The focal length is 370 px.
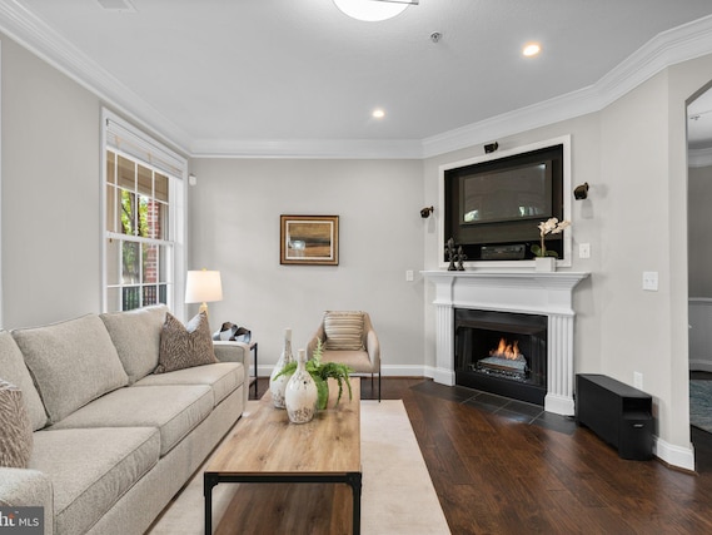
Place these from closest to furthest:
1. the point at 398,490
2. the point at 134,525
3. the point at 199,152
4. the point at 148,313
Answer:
the point at 134,525, the point at 398,490, the point at 148,313, the point at 199,152

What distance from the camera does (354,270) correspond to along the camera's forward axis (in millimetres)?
4281

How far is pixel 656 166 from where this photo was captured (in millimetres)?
2463

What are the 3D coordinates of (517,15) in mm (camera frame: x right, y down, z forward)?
(939, -1463, 2140)

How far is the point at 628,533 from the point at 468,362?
2154 millimetres

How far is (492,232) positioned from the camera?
377 cm

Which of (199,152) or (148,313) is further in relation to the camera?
(199,152)

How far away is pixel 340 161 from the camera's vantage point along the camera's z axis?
4.28 metres

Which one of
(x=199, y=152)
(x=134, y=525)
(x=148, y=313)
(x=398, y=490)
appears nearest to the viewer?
(x=134, y=525)

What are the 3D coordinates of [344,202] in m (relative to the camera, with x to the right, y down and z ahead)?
(-0.13, -0.76, 4.29)

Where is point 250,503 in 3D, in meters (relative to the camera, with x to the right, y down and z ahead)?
(-0.55, 1.23, 1.92)

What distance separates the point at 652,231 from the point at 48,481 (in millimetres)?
3371

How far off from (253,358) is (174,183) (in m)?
2.16

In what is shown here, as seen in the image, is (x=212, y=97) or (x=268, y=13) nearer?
(x=268, y=13)

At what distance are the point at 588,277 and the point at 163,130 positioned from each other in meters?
4.13

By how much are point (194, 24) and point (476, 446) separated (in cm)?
330

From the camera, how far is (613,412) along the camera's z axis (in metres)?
2.52

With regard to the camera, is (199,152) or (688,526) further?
(199,152)

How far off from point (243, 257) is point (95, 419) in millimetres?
2580

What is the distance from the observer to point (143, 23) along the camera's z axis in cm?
223

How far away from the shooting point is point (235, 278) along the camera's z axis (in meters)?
4.28

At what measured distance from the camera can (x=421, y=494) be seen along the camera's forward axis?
2008 mm

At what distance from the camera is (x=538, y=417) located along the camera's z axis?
3096 mm
